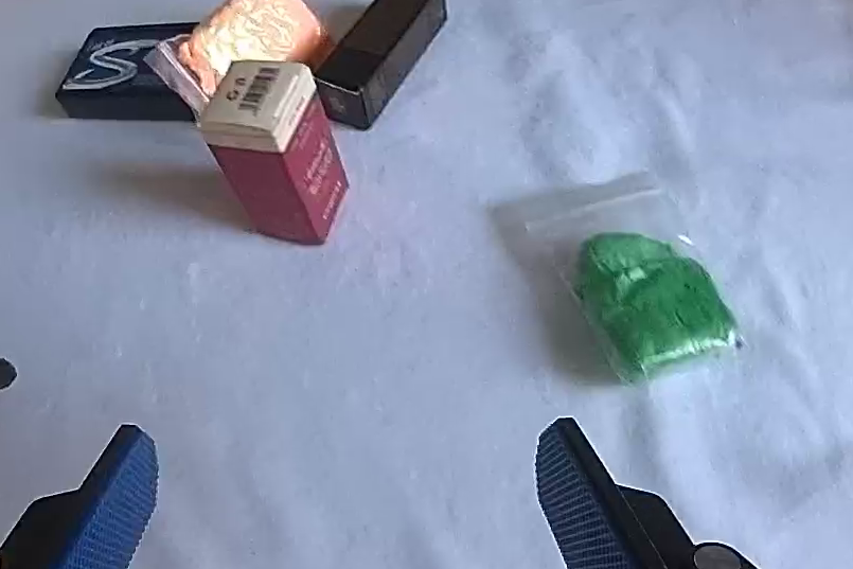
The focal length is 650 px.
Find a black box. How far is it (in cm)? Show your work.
Pixel: (383, 48)
Edges: (353, 24), (412, 69)
Apparent size = sqrt((412 - 353)^2 + (69 - 24)^2) = 74 px
Actual size ≈ 3.1 cm
Distance from the camera = focal length * actual size / apparent size = 650 * 3.1 / 74 = 27.2 cm
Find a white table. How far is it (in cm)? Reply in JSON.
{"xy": [815, 27], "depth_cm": 24.8}
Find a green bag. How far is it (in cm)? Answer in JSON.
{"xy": [640, 286], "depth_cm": 19.7}
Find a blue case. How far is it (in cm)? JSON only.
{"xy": [116, 87], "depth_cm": 28.5}
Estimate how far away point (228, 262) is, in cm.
24.9
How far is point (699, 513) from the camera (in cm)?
17.2
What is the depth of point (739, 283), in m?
0.203
